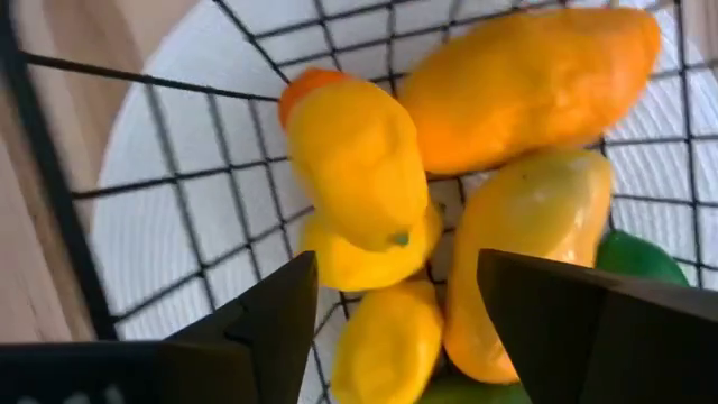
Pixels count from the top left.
Q: If the yellow fruit at (389, 340) were pushed straight toward the produce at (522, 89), which way would it move from the camera's view, left or right?
Options: right | left
A: right
Q: Were the produce exchanged with an item placed at the very middle of the picture, in which direction, left or right, would the item be carried?
Options: left | right
A: right
Q: Treating the image as a 2D array with row 0 at the bottom, is the produce in a higher-numbered row than the yellow fruit at (389, 340)?
Options: no | yes
A: yes
